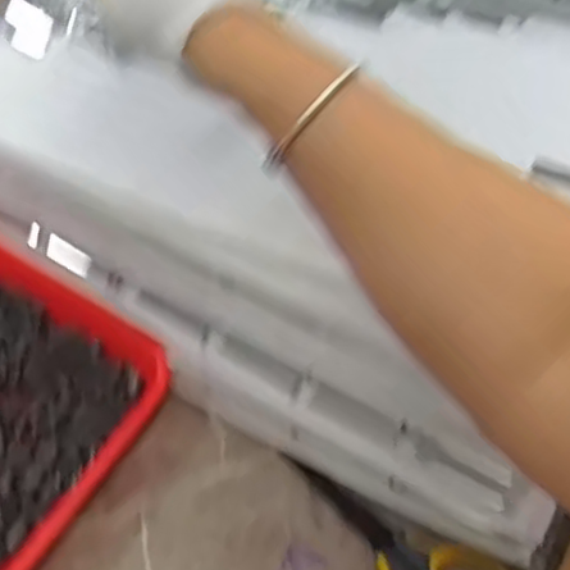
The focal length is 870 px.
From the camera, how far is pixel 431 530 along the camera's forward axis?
498 mm

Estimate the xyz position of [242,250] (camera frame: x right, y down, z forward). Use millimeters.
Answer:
(-23, -18, 468)

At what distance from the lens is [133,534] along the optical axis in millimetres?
493

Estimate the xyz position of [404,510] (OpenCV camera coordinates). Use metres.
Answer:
(0.069, 0.132, 0.504)

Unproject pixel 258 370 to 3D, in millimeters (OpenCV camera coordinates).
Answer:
(-17, 51, 510)

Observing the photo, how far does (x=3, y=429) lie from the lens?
1.673 feet

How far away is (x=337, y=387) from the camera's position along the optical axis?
487 mm

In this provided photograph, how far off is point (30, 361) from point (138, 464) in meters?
0.094

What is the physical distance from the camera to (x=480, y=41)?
2.048ft

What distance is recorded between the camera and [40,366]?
0.536 metres

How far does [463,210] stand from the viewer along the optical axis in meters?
0.347

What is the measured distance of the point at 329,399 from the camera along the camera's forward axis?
0.495m

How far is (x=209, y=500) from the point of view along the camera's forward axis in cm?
50.9

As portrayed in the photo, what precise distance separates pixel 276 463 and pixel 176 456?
0.063 m
